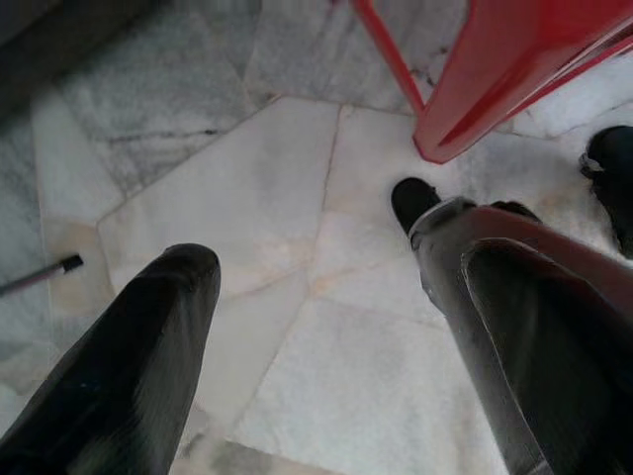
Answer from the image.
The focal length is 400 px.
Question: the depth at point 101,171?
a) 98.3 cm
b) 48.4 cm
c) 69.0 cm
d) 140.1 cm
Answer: c)

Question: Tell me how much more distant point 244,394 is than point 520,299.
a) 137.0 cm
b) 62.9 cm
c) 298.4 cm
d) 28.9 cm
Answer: b)

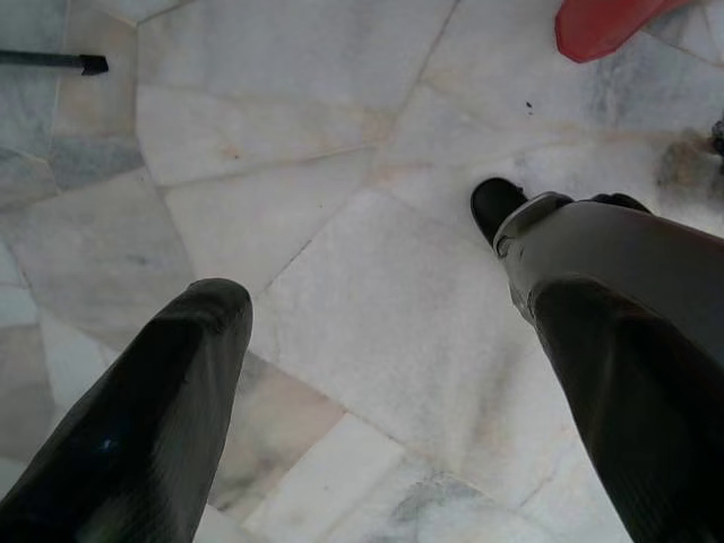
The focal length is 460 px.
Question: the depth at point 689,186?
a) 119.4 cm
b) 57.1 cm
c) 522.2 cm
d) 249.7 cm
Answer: b)

